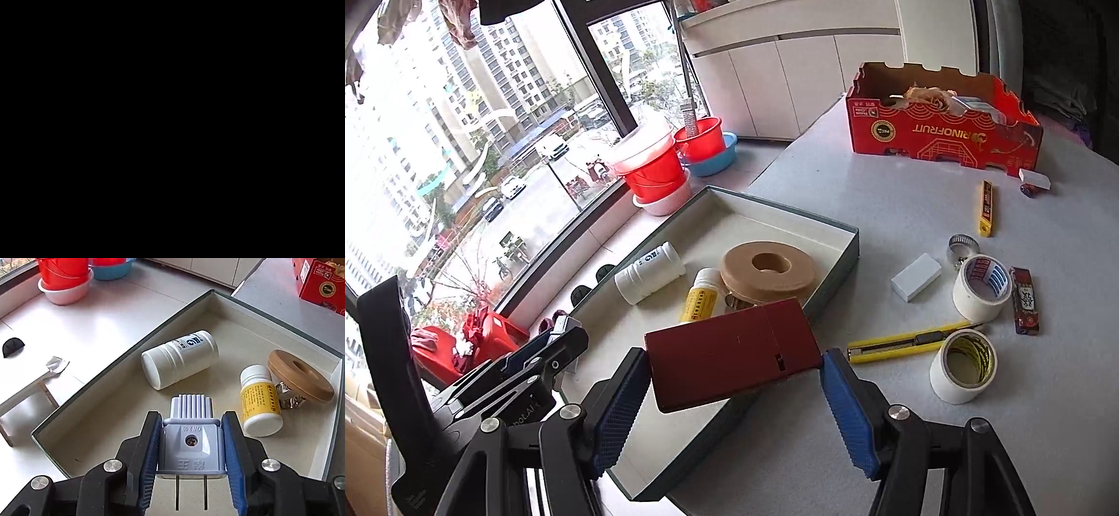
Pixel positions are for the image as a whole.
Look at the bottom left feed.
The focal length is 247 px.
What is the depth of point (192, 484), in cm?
17.5
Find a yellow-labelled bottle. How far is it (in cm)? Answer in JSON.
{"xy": [259, 401], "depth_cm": 20.3}
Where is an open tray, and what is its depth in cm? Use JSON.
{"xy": [337, 405], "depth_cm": 21.9}
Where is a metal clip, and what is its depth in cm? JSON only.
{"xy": [288, 398], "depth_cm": 23.8}
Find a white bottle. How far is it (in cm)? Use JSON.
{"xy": [178, 358], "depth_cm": 22.6}
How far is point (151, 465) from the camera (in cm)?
8.7
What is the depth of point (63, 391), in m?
0.832
